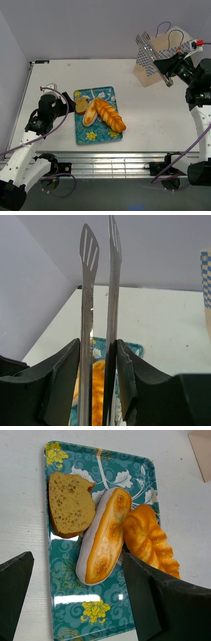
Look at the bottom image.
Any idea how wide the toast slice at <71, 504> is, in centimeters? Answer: Around 8.5 cm across.
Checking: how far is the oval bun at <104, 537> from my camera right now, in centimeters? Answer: The depth is 30.6 cm.
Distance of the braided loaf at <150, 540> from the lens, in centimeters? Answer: It's 32.2 cm away.
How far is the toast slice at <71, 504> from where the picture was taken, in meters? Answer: 0.311 m.
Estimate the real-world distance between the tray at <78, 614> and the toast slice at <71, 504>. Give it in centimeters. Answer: The distance is about 20.3 cm.
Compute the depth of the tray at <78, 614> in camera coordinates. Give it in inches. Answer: The depth is 12.7 in.
